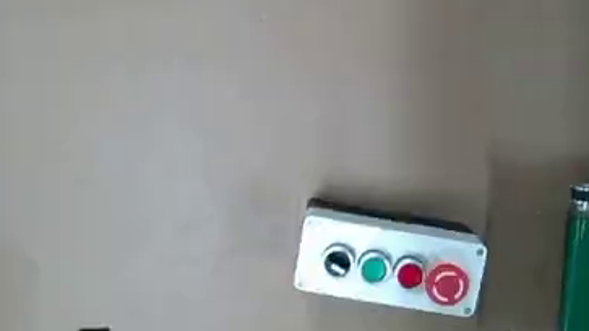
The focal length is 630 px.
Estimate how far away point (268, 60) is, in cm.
61.5
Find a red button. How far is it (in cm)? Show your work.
Location: (447, 283)
Opposite edges: (432, 299), (462, 269)
Span in pixels = √((462 - 432)² + (299 - 269)²) = 42 px
Real span ≈ 3.8 cm
Distance from the camera = focal length × real span / span in pixels = 630 × 3.8 / 42 = 57.0 cm
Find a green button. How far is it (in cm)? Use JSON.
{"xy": [374, 266], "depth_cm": 56.6}
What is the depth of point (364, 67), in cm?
61.8
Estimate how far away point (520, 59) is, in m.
0.62
